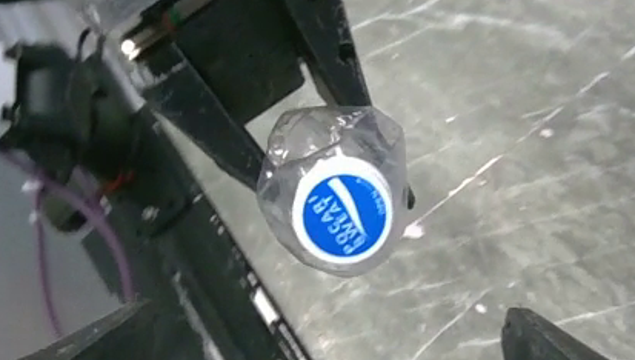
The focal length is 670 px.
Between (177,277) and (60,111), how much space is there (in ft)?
0.56

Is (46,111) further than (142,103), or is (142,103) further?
(142,103)

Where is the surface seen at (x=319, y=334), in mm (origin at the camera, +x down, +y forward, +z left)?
(126, 536, -2)

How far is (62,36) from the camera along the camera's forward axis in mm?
715

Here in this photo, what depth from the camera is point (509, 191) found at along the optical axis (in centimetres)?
50.6

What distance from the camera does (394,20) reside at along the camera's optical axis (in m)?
0.58

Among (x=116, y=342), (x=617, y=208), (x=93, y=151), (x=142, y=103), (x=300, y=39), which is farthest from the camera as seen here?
(x=142, y=103)

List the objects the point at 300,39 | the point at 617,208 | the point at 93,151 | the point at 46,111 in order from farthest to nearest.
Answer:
the point at 93,151
the point at 46,111
the point at 617,208
the point at 300,39

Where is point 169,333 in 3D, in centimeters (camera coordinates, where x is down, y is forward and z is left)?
(13.5, 58.3, 12.9)

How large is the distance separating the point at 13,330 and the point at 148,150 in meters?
0.22

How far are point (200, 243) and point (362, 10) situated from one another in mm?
249

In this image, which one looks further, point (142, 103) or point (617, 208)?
point (142, 103)

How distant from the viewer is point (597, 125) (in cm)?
49.3

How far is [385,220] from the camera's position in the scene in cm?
19.1

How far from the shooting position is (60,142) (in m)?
0.54

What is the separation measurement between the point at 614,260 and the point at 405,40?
246mm

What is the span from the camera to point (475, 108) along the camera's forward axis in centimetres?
53.1

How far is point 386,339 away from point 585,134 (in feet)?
0.71

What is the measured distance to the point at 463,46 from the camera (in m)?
0.55

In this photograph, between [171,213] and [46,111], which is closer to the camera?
[46,111]

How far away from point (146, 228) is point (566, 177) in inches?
14.34

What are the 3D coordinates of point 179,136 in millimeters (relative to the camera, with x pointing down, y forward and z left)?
(-39, 633, 128)

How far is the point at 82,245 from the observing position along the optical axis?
25.24 inches
